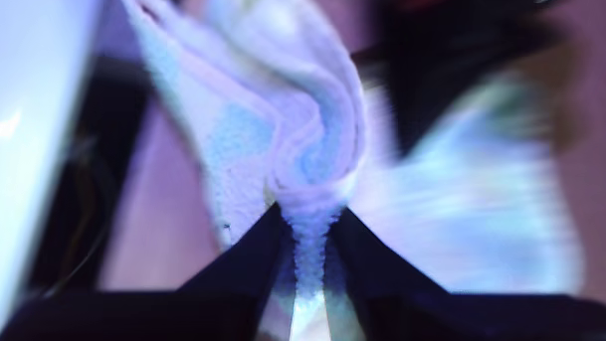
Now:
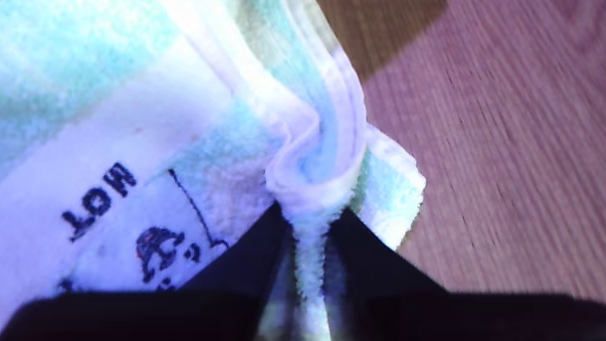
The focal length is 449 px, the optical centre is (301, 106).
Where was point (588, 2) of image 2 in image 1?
out of view
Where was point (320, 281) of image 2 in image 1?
moved
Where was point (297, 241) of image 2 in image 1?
moved
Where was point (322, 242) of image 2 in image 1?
moved
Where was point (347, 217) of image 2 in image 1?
on the gripper
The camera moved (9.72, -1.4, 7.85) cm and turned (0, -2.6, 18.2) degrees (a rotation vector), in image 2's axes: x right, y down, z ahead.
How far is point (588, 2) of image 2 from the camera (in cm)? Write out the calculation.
Same point in image 1: out of view, so can't triangulate
Depth by eye ≈ 18.6 cm
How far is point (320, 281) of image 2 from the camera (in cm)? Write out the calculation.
Same point in image 1: it moved, so can't triangulate
Depth by eye ≈ 11.1 cm
